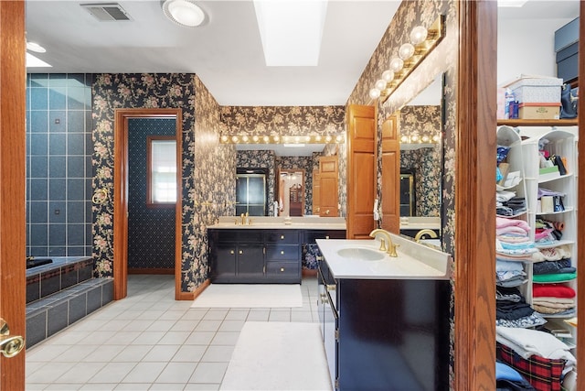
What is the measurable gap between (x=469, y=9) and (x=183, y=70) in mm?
2796

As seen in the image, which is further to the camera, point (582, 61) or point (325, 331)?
point (325, 331)

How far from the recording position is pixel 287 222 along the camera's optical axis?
3705mm

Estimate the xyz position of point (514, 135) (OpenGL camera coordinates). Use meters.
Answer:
(1.58, 0.43, -1.83)

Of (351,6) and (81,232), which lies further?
(81,232)

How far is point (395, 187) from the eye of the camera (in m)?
2.06

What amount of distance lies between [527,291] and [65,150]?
182 inches

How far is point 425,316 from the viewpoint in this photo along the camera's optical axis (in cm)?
134

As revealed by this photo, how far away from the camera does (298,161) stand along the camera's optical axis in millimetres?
3807

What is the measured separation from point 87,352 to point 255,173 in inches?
102

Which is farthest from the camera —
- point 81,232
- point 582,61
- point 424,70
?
point 81,232

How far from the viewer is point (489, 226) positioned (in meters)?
1.16

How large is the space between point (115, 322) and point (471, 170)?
123 inches

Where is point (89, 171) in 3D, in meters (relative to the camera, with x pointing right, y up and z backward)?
(-2.39, 0.28, -3.02)

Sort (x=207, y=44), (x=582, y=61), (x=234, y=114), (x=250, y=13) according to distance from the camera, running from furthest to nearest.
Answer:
1. (x=234, y=114)
2. (x=207, y=44)
3. (x=250, y=13)
4. (x=582, y=61)

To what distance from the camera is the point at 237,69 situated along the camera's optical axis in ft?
9.45

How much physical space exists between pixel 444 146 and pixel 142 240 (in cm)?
422

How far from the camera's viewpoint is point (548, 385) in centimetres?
143

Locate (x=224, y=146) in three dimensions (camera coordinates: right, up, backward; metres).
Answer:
(-1.03, 0.75, -3.89)

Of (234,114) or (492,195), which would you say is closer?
(492,195)

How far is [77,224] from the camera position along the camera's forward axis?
3.00 meters

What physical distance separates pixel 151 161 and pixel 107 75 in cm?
132

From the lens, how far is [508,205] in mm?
1853
